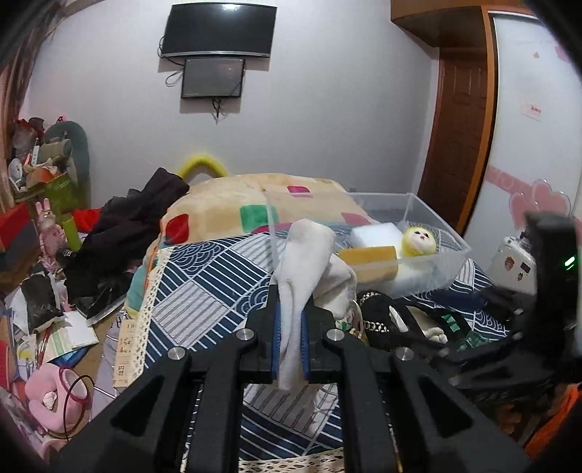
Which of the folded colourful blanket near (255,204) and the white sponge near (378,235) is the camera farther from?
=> Of the pair the folded colourful blanket near (255,204) and the white sponge near (378,235), the one farther out is the folded colourful blanket.
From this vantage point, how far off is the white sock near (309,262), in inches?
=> The white sock near (309,262) lies at roughly 4.6 in from the camera.
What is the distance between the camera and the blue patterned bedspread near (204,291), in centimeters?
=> The blue patterned bedspread near (204,291) is at a depth of 25.3 cm.
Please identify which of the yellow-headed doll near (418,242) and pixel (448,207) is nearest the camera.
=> Of the yellow-headed doll near (418,242) and pixel (448,207), the one in front from the camera's view is the yellow-headed doll near (418,242).
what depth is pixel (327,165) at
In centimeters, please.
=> Pixel (327,165) lies at roughly 176.7 cm from the camera.
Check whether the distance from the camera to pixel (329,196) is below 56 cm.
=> Yes.
